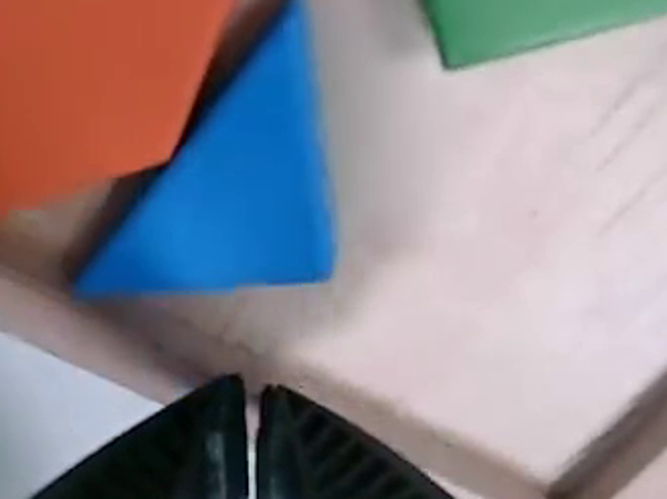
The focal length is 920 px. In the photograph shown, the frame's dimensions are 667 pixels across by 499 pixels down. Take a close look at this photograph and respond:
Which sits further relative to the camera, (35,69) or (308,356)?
(308,356)

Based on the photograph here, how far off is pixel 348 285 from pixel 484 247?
19mm

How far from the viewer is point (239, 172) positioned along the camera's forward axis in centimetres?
11.4

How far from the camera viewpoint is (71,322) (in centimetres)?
12.6

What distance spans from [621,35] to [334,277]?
4.7cm

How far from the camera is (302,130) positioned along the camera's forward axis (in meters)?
0.111

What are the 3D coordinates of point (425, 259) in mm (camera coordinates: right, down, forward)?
(12, 1, 124)

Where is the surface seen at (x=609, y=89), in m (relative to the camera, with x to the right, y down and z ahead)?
(0.032, -0.019, 0.111)

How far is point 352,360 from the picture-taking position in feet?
0.440

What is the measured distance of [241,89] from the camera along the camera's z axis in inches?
4.24

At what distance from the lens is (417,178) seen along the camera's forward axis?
11.8 centimetres

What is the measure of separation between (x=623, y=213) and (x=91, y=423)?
0.085 m

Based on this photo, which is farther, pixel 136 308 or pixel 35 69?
pixel 136 308

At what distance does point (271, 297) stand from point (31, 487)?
6.0 cm

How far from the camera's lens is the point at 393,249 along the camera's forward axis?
12.4 cm

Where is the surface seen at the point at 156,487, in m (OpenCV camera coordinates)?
(-0.020, 0.027, 0.103)

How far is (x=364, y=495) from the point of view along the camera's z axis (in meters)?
0.104

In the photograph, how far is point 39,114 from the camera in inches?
4.21

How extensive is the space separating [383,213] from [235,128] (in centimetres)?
2.3

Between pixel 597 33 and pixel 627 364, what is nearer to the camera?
pixel 597 33

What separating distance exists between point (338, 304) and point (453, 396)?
0.023 meters
